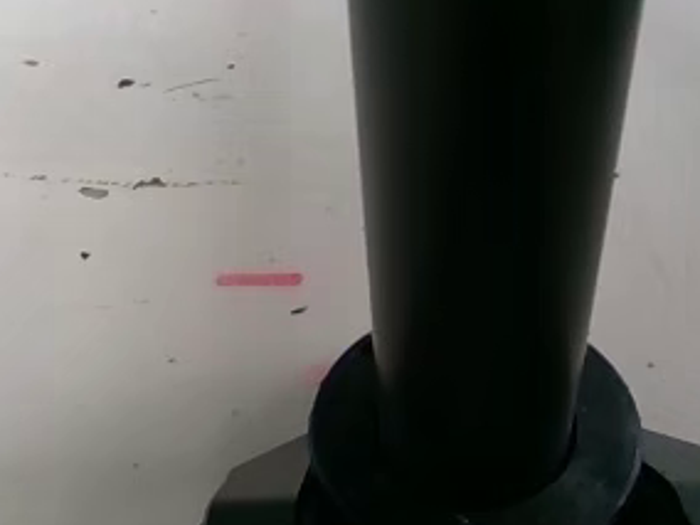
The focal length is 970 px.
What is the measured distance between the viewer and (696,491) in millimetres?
72

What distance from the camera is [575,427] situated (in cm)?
7.7

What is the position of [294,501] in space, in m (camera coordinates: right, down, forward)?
(-0.004, 0.019, 0.074)

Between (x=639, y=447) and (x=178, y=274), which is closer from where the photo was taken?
(x=639, y=447)

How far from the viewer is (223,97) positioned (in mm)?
161

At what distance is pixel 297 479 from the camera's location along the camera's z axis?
0.255 feet

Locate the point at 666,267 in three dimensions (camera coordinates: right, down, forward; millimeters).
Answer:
(42, 1, 129)

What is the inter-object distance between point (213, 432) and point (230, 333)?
0.02m

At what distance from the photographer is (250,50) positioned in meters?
0.17

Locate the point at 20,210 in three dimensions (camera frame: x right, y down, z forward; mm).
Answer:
(-47, -7, 140)

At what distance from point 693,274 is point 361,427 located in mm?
68

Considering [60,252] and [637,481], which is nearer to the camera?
[637,481]

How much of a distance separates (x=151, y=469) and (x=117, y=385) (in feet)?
0.05

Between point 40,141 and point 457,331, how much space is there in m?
0.11

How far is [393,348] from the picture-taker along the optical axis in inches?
2.71

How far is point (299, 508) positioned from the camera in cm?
7.3

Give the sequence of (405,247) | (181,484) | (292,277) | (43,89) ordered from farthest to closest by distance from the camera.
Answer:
(43,89) → (292,277) → (181,484) → (405,247)

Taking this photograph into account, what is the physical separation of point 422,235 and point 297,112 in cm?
9.9

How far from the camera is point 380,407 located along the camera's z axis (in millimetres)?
75

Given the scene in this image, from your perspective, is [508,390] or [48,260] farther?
[48,260]

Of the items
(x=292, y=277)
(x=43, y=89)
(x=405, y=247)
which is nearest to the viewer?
(x=405, y=247)

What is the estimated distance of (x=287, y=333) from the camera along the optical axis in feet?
0.39
